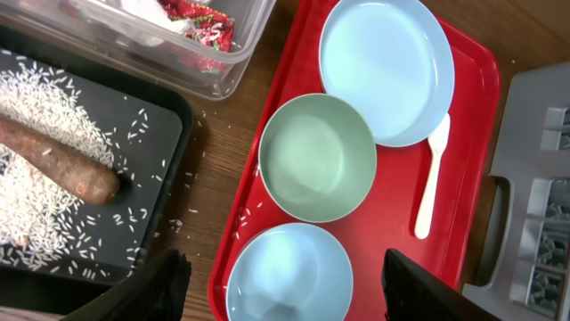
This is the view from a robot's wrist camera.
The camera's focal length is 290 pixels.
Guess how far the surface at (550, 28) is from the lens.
Around 17.9 inches
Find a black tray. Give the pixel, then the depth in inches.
(169, 134), 10.6 inches
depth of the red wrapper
Around 10.2 inches
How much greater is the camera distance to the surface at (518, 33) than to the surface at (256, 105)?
Around 5.2 inches
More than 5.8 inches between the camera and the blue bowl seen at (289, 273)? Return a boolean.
True
